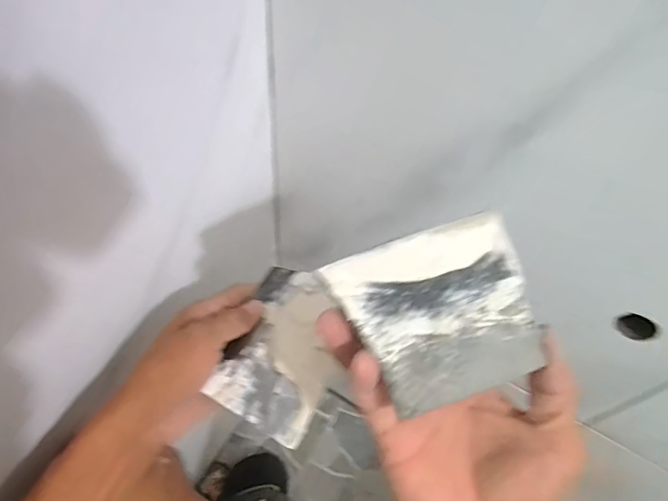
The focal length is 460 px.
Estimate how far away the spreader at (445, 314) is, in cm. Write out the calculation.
Edge pixels: (362, 341), (525, 280)
True size ≈ 8.4 cm
Apparent size = √((525 − 362)² + (341 − 280)²) = 174 px
Distance = focal length × true size ÷ apparent size = 460 × 8.4 ÷ 174 = 22.2 cm
